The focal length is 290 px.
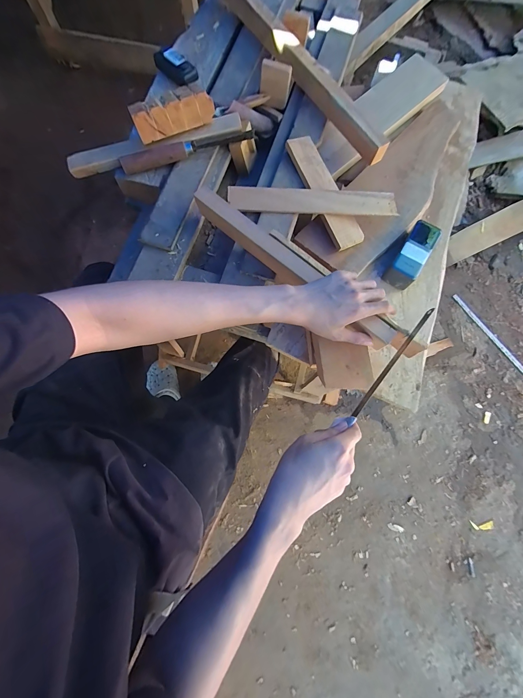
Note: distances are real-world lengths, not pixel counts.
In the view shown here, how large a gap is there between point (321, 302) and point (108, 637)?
0.419 metres

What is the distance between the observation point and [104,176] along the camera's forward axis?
1309 mm

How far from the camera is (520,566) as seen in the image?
3.394 feet

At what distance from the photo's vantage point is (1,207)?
1.427 metres

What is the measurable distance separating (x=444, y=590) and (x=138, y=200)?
5.073 feet

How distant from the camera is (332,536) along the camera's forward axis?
41.13 inches

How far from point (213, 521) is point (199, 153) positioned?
77.7 cm

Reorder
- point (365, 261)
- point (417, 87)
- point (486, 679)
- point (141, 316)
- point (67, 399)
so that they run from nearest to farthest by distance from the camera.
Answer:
1. point (141, 316)
2. point (67, 399)
3. point (365, 261)
4. point (417, 87)
5. point (486, 679)

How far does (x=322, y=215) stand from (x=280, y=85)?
11.88 inches

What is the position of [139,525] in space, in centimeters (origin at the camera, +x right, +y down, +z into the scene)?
(-16.7, 24.2, 39.2)

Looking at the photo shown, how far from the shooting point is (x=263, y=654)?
949 mm

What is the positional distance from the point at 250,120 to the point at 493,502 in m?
1.473

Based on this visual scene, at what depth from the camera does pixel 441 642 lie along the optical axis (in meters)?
0.975

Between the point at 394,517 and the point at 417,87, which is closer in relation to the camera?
the point at 417,87

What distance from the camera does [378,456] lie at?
1108 mm

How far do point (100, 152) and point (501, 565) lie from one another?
174.2 centimetres

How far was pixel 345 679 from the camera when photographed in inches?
36.88

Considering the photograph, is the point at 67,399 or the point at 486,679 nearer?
the point at 67,399

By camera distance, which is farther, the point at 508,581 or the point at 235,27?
the point at 508,581

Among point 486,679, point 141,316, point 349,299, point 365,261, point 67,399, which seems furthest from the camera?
point 486,679

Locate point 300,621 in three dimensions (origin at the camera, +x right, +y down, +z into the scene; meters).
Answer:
(0.135, 0.932, 0.977)

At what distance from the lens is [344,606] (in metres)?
0.996

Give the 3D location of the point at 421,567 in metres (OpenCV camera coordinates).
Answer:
(0.576, 0.788, 1.029)
